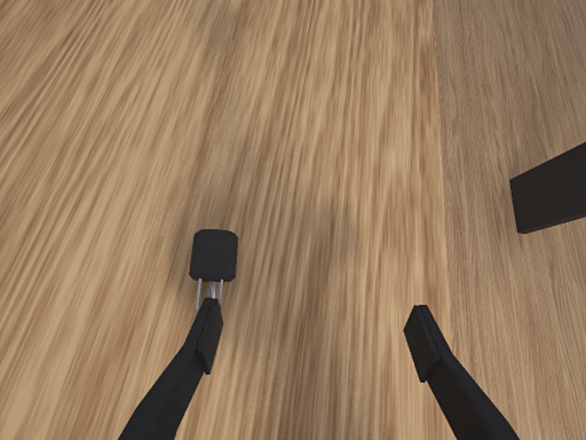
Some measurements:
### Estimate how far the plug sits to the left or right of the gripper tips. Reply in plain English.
Seen from the wrist camera, the plug is offset from the fingertips by 5.9cm to the left.

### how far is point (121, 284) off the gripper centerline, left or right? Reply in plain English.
The TCP must translate sideways to align with point (121, 284), by 12.1cm to the left.

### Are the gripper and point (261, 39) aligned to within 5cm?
no

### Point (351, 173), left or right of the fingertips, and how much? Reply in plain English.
Relative to the jaws, the side-to-side position of point (351, 173) is 3.6cm to the right.

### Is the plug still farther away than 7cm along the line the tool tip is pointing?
no

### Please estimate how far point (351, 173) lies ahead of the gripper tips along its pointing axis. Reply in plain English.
Projected onto the approach axis, the distance from the fingertips to point (351, 173) comes to 13.1cm.

